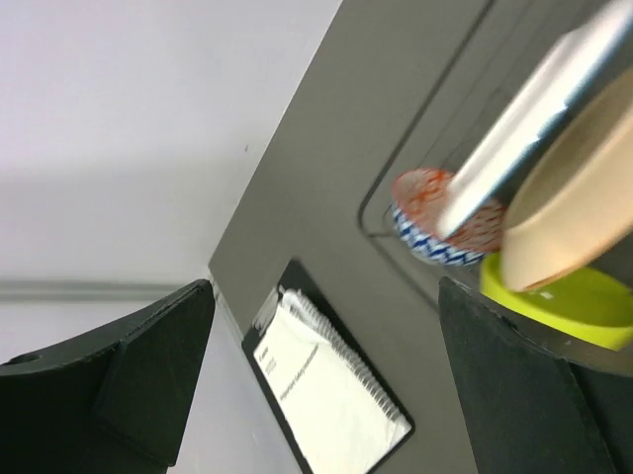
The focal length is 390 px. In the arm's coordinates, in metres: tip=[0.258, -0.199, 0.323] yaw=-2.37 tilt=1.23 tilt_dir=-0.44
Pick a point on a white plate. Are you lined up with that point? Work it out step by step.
White plate: pixel (579, 53)
Spot straight below the gripper: (561, 306)
Gap right in the image ≈ 0.073 m
Gap up in the image ≈ 0.128 m
Image right, in the arm's axes = (cos(yaw), sin(yaw)) = (cos(-2.37), sin(-2.37)) = (-0.717, -0.697)
Image up, in the arm's axes = (-sin(yaw), cos(yaw)) = (0.697, -0.717)
Move = gap right × image right + gap up × image up = 0.073 × (-0.717, -0.697) + 0.128 × (0.697, -0.717) = (0.037, -0.143) m
Goal = tip + move = (0.258, -0.199) + (0.037, -0.143) = (0.295, -0.342) m
Length of the move = √(0.037² + (-0.143)²) = 0.148 m
Lined up (within 0.02 m)? 0.148 ≥ 0.02, so no
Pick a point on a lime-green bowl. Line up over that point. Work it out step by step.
Lime-green bowl: pixel (587, 305)
Spot straight below the gripper: (561, 306)
Gap right in the image ≈ 0.038 m
Gap up in the image ≈ -0.003 m
Image right, in the arm's axes = (cos(yaw), sin(yaw)) = (cos(-2.37), sin(-2.37)) = (-0.717, -0.697)
Image up, in the arm's axes = (-sin(yaw), cos(yaw)) = (0.697, -0.717)
Move = gap right × image right + gap up × image up = 0.038 × (-0.717, -0.697) + (-0.003) × (0.697, -0.717) = (-0.029, -0.024) m
Goal = tip + move = (0.258, -0.199) + (-0.029, -0.024) = (0.229, -0.223) m
Length of the move = √((-0.029)² + (-0.024)²) = 0.038 m
Already lined up (within 0.02 m)? 0.038 ≥ 0.02, so no
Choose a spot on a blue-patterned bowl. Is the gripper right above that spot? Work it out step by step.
Blue-patterned bowl: pixel (418, 190)
Spot straight below the gripper: (561, 306)
Gap right in the image ≈ -0.095 m
Gap up in the image ≈ 0.117 m
Image right, in the arm's axes = (cos(yaw), sin(yaw)) = (cos(-2.37), sin(-2.37)) = (-0.717, -0.697)
Image up, in the arm's axes = (-sin(yaw), cos(yaw)) = (0.697, -0.717)
Move = gap right × image right + gap up × image up = -0.095 × (-0.717, -0.697) + 0.117 × (0.697, -0.717) = (0.150, -0.018) m
Goal = tip + move = (0.258, -0.199) + (0.150, -0.018) = (0.408, -0.217) m
Length of the move = √(0.150² + (-0.018)²) = 0.151 m
Lined up (within 0.02 m)? 0.151 ≥ 0.02, so no
